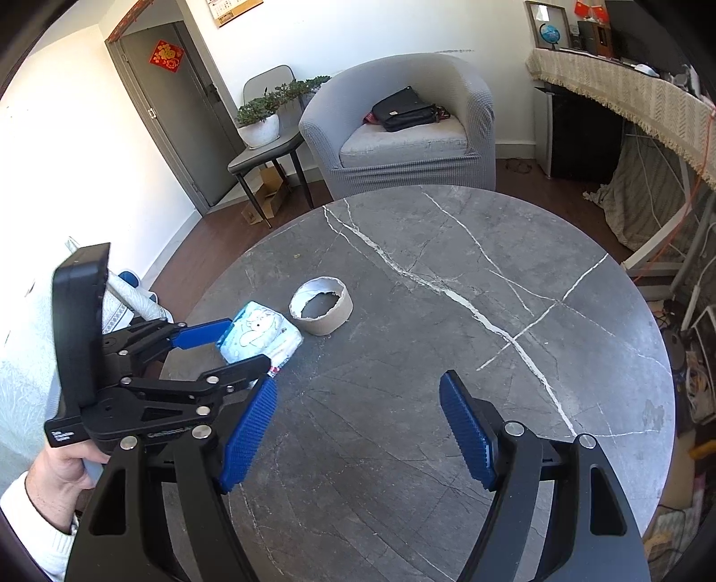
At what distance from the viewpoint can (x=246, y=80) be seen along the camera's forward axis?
44.57 inches

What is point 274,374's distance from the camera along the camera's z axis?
19.4 centimetres

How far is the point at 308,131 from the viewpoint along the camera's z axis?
83.6cm

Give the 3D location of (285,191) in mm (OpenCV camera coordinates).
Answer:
(-465, -712, 1630)

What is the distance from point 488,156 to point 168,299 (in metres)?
1.796

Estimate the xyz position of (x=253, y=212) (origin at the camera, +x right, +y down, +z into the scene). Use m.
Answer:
(-0.663, -0.565, 1.595)

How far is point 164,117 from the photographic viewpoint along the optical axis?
4.786 ft

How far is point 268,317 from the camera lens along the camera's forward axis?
0.207m

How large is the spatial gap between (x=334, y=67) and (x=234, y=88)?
64.1 centimetres

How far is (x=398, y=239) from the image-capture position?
0.265 metres

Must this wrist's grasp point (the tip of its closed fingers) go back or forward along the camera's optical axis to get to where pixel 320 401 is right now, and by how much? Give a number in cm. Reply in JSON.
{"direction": "forward", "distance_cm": 5.4}

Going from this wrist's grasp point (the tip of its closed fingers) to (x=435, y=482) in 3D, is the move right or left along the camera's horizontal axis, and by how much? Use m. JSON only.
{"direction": "right", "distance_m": 0.044}

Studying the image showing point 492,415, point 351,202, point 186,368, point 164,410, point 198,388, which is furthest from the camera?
point 351,202

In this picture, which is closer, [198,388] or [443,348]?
[198,388]

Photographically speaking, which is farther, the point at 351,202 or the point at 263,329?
the point at 351,202

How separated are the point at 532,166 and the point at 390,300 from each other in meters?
1.538

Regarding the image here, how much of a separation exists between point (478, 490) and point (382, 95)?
1453 mm

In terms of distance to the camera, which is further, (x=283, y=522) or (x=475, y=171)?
(x=475, y=171)

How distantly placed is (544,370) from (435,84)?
124.6 centimetres

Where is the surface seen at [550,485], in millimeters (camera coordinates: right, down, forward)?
(110, 105, 101)

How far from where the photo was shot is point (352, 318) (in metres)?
0.222

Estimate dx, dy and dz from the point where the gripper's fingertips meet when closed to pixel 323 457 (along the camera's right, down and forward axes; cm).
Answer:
(-2.3, 6.4, 2.7)

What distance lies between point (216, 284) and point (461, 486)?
33.3 cm

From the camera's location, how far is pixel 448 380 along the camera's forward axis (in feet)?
0.345

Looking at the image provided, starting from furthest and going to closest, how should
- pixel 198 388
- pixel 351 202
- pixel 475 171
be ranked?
pixel 475 171 → pixel 351 202 → pixel 198 388

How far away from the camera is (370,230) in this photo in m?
0.288

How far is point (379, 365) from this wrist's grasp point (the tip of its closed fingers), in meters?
0.061
